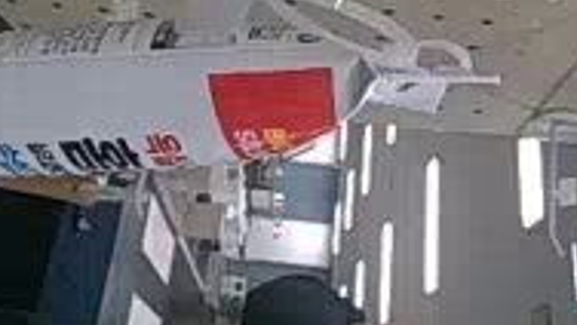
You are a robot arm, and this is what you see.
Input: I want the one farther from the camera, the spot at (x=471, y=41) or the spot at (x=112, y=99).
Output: Seen from the camera, of the spot at (x=471, y=41) and the spot at (x=112, y=99) the further one is the spot at (x=471, y=41).
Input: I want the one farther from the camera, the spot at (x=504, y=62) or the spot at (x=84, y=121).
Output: Seen from the camera, of the spot at (x=504, y=62) and the spot at (x=84, y=121) the further one is the spot at (x=504, y=62).
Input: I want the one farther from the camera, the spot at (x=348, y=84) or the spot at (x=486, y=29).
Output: Seen from the camera, of the spot at (x=348, y=84) and the spot at (x=486, y=29) the further one is the spot at (x=486, y=29).
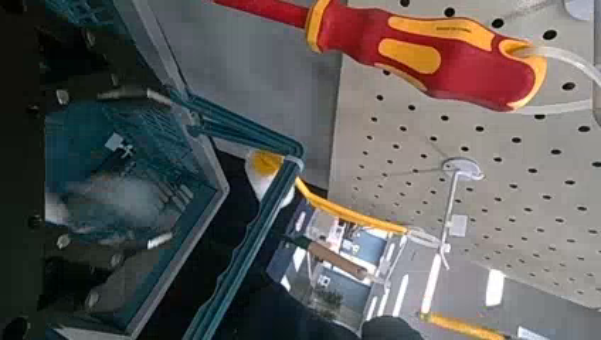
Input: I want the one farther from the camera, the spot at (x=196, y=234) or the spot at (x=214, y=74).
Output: Seen from the camera, of the spot at (x=196, y=234) and the spot at (x=214, y=74) the further one is the spot at (x=214, y=74).
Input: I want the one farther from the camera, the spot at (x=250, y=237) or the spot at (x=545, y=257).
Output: Seen from the camera, of the spot at (x=250, y=237) and the spot at (x=545, y=257) the further one is the spot at (x=545, y=257).
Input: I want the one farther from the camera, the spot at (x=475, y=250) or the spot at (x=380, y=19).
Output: Seen from the camera, of the spot at (x=475, y=250) and the spot at (x=380, y=19) the further one is the spot at (x=475, y=250).
